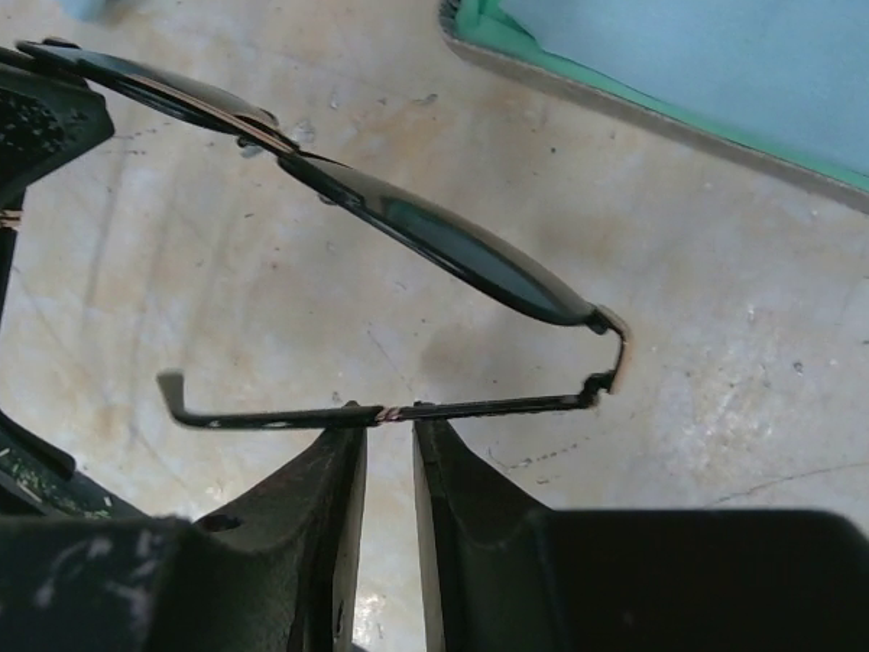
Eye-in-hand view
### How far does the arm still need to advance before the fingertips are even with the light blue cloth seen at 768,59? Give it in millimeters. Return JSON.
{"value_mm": 64}

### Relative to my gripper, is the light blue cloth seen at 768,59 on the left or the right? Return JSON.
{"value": "right"}

